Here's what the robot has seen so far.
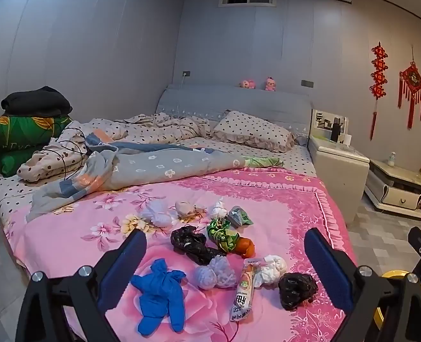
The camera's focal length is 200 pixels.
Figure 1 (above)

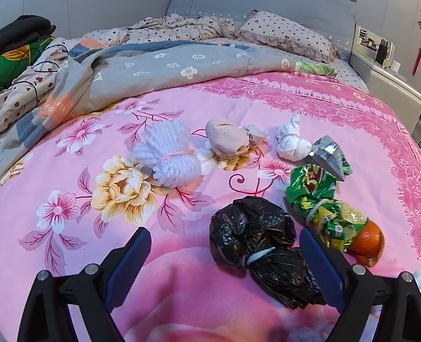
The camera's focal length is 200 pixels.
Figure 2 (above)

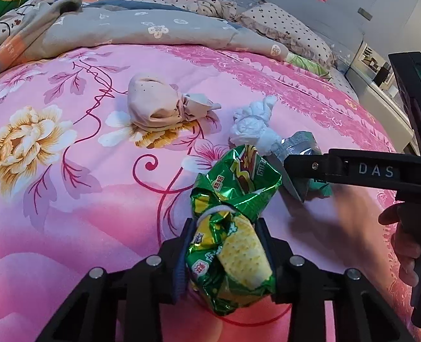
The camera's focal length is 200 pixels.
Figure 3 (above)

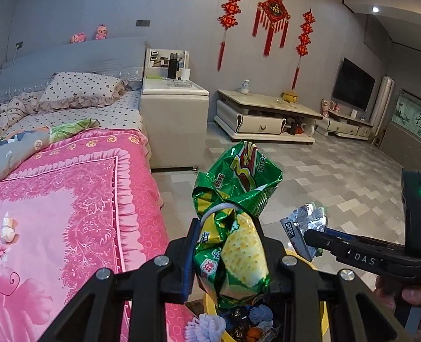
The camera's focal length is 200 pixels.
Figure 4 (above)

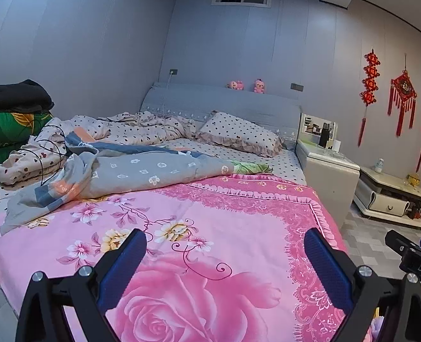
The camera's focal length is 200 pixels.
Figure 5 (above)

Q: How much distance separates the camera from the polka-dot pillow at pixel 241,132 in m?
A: 1.816 m.
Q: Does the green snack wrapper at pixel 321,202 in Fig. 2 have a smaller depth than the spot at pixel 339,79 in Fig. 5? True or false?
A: True.
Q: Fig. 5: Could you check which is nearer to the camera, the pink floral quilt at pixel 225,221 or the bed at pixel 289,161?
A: The pink floral quilt.
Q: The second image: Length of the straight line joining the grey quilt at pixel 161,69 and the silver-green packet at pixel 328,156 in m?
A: 0.461 m.
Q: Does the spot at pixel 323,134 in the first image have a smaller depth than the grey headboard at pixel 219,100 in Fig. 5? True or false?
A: True.
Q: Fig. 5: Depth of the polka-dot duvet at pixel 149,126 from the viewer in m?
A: 1.786 m.
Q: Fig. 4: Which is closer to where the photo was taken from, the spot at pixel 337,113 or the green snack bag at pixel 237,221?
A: The green snack bag at pixel 237,221.
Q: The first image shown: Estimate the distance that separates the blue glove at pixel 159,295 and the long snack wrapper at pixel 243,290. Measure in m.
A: 0.135 m.
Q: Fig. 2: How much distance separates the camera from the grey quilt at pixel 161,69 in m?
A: 0.474 m.
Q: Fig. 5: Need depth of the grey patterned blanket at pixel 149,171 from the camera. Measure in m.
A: 0.811 m.
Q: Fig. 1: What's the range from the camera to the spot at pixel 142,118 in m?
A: 1.935 m.
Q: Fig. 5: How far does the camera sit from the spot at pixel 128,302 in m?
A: 0.257 m.
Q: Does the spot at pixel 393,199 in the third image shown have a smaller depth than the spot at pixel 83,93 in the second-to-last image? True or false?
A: True.
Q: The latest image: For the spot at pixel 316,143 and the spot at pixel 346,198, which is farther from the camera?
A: The spot at pixel 316,143.
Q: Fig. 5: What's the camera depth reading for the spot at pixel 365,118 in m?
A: 1.909 m.
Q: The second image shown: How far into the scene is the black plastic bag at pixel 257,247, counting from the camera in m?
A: 0.144 m.
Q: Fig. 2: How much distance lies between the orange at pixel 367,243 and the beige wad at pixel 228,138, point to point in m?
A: 0.203 m.
